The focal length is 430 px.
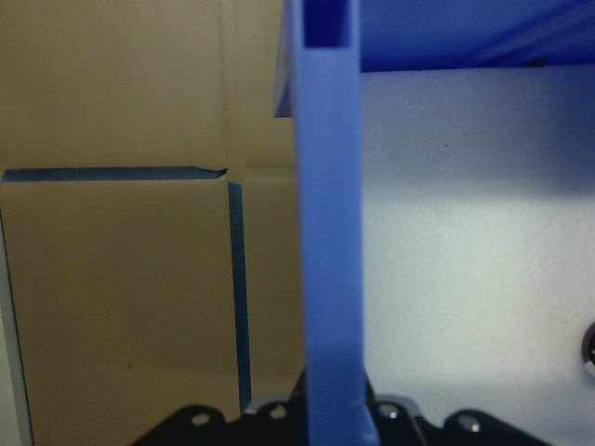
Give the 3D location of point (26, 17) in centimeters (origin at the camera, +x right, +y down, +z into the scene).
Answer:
(-20.4, -15.2, 31.7)

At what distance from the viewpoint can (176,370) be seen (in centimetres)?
35.2

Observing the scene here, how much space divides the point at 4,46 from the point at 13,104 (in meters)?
0.042

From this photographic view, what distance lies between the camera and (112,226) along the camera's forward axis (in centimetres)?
33.6

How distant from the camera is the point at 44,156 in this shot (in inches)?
13.07

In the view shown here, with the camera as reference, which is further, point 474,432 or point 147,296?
point 147,296

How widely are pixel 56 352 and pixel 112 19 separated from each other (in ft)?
0.884

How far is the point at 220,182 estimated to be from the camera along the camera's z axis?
0.325 meters

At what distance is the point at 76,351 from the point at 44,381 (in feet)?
0.139

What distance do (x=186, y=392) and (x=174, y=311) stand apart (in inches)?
2.76

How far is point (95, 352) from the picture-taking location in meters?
0.355

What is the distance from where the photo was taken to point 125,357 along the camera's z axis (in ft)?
1.159

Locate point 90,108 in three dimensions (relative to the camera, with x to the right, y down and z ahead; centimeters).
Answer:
(-15.9, -8.6, 32.4)

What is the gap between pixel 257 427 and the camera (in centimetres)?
11.0

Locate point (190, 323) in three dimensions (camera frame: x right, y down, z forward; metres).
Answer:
(-0.089, 0.081, 0.345)

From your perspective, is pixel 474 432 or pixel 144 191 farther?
pixel 144 191

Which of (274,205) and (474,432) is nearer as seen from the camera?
(474,432)

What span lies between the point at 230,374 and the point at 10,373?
0.190 metres

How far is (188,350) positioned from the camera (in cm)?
34.8

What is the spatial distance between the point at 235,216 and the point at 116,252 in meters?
0.100

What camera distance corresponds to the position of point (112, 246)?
339 mm
